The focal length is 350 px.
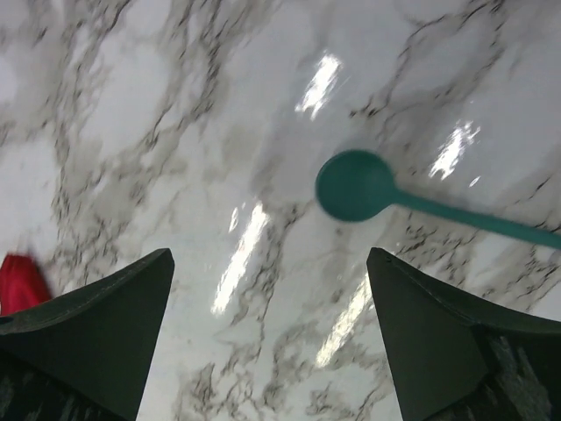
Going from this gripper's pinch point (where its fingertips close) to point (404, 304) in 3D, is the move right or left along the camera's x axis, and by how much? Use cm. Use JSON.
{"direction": "right", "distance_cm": 4.4}

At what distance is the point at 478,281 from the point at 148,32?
0.242 metres

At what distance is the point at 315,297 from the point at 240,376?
9.1 centimetres

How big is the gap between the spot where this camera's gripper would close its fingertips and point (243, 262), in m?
0.084

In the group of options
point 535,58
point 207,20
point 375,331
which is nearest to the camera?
point 535,58

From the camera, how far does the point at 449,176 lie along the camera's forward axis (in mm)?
188

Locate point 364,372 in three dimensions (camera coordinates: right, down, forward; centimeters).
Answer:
(5.6, 11.0, 23.5)

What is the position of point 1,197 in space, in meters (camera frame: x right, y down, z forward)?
(-0.211, -0.011, 0.254)

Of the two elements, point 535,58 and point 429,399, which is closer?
point 429,399

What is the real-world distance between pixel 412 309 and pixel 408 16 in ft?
0.484

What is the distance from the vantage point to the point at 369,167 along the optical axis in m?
0.187

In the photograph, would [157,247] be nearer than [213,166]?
No

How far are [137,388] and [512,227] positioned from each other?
19.7cm

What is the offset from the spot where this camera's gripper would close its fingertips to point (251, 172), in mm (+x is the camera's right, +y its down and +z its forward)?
(-13, -44, 61)

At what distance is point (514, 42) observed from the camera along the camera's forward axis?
0.542 ft

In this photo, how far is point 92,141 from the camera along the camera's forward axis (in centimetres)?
22.6

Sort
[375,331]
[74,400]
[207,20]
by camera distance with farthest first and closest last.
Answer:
[375,331] → [207,20] → [74,400]

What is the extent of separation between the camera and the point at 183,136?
213 mm

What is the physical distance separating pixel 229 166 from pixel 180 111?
1.74 inches

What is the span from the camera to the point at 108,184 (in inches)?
9.16

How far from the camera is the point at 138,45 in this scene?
202mm

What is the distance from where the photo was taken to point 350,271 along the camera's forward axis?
216 millimetres

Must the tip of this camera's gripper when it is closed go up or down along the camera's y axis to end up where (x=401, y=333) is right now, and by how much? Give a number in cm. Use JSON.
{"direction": "down", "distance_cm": 1.9}

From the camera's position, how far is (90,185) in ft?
0.774

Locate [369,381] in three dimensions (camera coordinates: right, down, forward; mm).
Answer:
(60, 117, 236)

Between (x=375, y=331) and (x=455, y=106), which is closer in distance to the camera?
(x=455, y=106)

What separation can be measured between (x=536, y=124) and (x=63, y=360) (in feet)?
0.714
